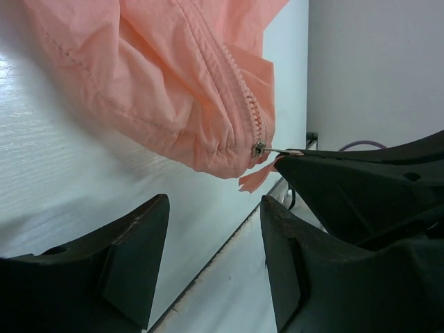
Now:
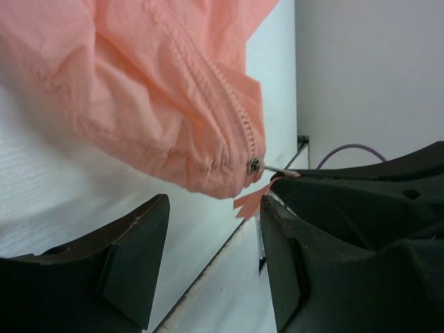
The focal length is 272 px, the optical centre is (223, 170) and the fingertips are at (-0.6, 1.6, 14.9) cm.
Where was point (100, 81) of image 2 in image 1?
[120, 59]
